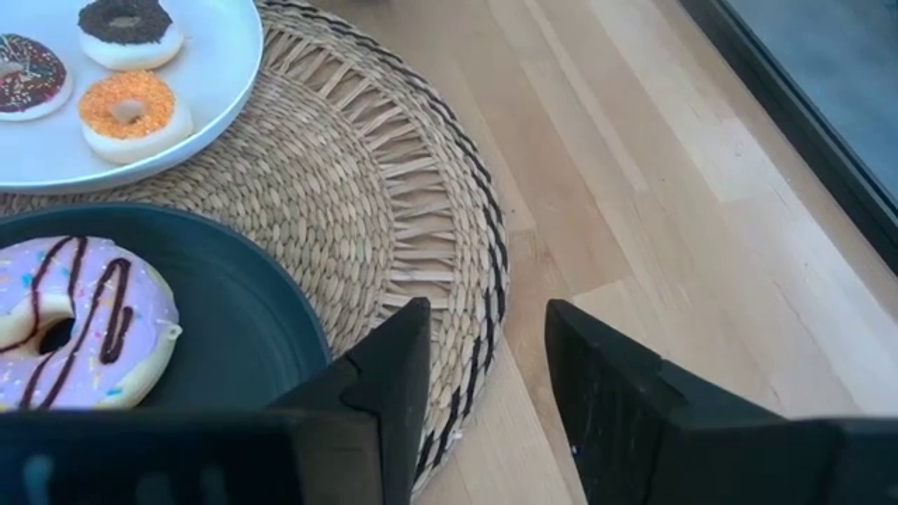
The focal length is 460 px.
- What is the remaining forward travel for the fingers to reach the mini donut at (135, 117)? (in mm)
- approximately 143 millimeters
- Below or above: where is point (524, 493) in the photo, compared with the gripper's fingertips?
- below
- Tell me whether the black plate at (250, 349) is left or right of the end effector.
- left
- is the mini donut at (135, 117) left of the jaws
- yep
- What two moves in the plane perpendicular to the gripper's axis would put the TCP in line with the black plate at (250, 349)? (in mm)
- left by 102 millimeters, down by 59 millimeters
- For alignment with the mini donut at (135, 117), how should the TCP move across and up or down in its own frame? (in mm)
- left by 171 millimeters, up by 38 millimeters
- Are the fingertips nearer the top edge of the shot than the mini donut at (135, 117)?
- nope
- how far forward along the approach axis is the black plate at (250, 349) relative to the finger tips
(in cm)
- approximately 8.2 centimeters
